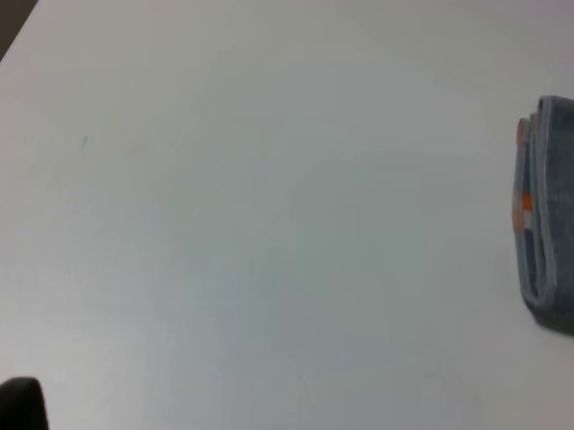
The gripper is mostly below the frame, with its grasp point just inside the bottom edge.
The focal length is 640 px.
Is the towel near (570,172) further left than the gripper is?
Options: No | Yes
No
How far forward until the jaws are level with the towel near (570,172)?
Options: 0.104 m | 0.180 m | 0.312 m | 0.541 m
0.312 m
